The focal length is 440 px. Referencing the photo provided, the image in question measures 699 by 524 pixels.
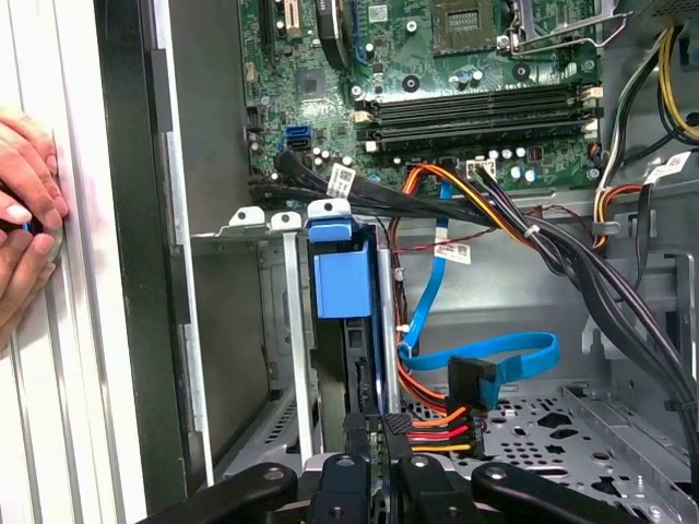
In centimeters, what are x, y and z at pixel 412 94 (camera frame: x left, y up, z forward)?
(-4.6, 12.1, 30.4)

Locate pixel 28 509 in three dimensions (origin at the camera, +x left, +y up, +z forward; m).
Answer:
(0.282, -0.215, 0.381)

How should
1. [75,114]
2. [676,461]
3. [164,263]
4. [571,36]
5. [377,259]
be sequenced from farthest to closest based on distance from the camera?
1. [75,114]
2. [571,36]
3. [676,461]
4. [377,259]
5. [164,263]

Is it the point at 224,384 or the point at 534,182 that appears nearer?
the point at 224,384

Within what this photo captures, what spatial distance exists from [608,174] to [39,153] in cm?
42.0

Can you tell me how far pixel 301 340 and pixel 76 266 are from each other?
278 mm

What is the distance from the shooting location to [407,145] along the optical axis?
0.293m

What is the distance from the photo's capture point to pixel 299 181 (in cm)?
25.9

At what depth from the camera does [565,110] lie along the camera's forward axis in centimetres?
28.7

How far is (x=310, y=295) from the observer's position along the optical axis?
0.598 feet

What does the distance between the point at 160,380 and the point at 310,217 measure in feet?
0.287

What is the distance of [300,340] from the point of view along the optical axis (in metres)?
0.181

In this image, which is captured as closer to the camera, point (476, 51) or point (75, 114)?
point (476, 51)

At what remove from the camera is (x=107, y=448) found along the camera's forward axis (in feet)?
1.207

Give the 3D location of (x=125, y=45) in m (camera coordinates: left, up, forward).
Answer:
(0.084, 0.084, 0.163)

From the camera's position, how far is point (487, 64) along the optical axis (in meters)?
0.297

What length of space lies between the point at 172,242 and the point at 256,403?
0.165 m

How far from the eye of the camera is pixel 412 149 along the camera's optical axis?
30.1 cm

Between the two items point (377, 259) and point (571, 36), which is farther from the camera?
point (571, 36)

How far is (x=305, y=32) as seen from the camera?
30.8 centimetres

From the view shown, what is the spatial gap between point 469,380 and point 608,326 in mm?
74

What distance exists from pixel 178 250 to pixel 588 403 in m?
0.285

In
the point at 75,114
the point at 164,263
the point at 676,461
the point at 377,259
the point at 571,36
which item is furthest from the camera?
the point at 75,114
